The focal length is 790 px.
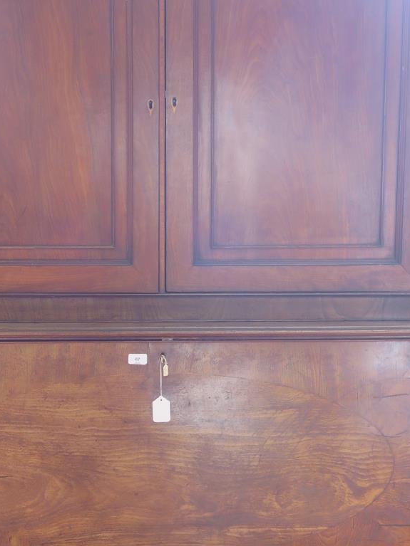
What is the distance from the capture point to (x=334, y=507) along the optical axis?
1.84m

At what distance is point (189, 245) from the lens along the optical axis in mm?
1856

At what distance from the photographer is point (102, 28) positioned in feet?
6.01

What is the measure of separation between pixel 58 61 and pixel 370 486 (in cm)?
122

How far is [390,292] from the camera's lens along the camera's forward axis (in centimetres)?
192

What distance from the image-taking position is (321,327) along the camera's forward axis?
1857mm

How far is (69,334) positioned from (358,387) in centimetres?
69

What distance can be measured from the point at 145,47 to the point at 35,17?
0.84 ft

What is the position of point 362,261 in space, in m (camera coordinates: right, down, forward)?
(0.37, -0.02, 1.91)

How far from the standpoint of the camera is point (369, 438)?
73.5 inches

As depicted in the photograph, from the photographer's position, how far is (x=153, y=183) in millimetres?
1845

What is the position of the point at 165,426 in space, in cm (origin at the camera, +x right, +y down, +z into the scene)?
(-9, 36, 182)

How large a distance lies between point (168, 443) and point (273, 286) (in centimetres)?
44

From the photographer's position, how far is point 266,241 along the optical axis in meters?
1.88

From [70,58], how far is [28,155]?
0.24 m

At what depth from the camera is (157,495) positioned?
1809 mm

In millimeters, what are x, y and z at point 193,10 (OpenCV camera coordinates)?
(-29, -582, 1837)

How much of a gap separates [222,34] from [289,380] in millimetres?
801
